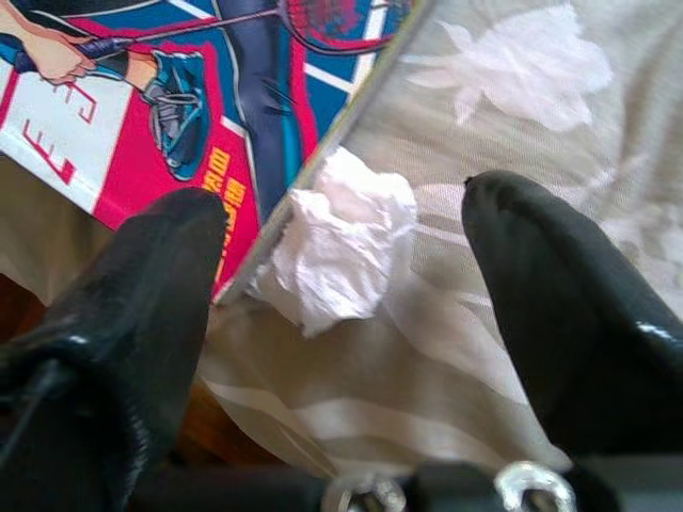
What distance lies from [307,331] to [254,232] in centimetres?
3.3

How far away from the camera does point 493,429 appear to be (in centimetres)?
12.8

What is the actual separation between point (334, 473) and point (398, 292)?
7.3 cm

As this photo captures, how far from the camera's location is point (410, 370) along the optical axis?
0.13m

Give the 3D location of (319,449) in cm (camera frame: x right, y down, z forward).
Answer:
(-0.7, 6.9, 15.1)

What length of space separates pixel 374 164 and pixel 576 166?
6.1 centimetres

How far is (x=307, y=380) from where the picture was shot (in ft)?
0.46

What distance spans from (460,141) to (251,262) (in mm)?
74

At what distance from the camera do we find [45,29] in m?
0.14

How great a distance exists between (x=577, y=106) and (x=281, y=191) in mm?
94

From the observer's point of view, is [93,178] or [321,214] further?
[93,178]

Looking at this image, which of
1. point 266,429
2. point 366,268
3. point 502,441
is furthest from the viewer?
point 266,429

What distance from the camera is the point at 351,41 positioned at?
12.6cm

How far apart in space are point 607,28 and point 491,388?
11.7cm

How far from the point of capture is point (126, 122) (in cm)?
13.7

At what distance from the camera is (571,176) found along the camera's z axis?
0.13 m

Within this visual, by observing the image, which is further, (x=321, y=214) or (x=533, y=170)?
(x=533, y=170)

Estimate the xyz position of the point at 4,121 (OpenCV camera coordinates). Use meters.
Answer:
(-0.111, -0.045, 0.142)

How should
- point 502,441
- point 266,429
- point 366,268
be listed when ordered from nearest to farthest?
point 366,268 < point 502,441 < point 266,429

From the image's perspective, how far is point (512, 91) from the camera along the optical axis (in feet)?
0.43

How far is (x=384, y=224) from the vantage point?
105mm

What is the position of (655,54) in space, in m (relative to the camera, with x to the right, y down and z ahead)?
(0.097, -0.061, 0.129)
